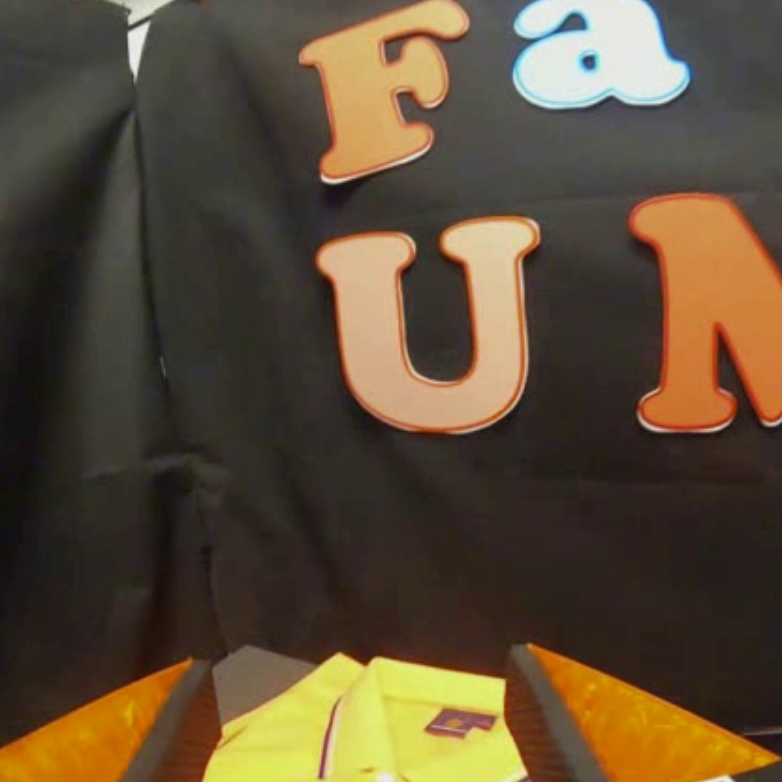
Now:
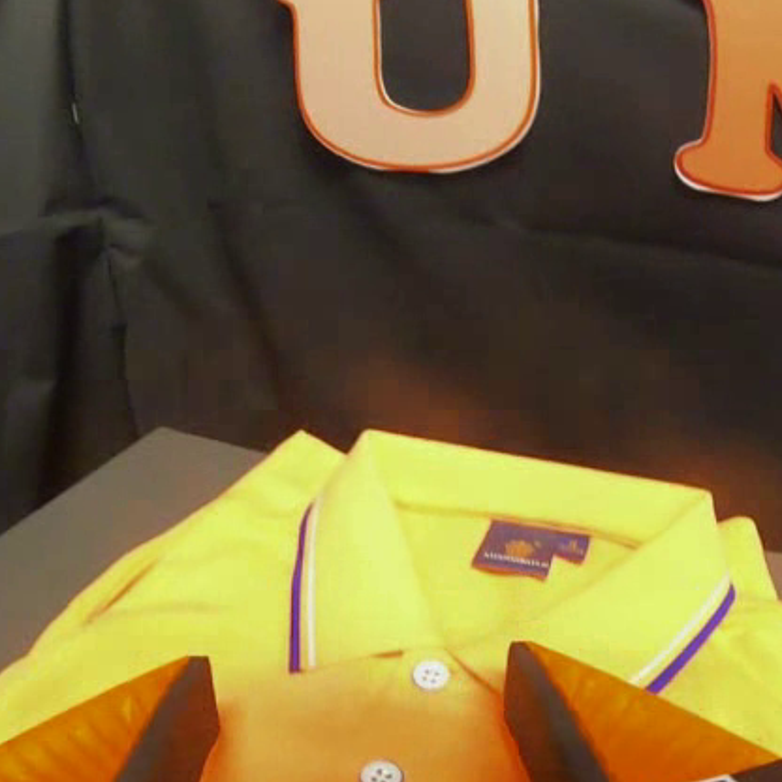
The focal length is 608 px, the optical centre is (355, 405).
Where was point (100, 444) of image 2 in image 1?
[191, 641]
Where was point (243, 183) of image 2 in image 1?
[302, 434]
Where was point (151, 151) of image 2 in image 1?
[226, 405]
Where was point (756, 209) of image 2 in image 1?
[710, 438]
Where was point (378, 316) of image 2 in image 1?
[414, 544]
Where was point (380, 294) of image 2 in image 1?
[415, 526]
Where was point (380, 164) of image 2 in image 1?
[411, 426]
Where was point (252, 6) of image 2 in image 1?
[298, 266]
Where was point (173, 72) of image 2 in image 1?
[240, 336]
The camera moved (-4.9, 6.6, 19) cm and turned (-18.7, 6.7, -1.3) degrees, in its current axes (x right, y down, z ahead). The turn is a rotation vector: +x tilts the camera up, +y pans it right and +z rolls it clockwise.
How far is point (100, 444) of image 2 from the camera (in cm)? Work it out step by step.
Match in image 1: (191, 641)
Lens distortion: too large to triangulate
Depth ≈ 80.3 cm
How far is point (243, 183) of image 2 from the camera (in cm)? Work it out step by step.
Match in image 1: (302, 434)
Lens distortion: too large to triangulate
Depth ≈ 71.2 cm
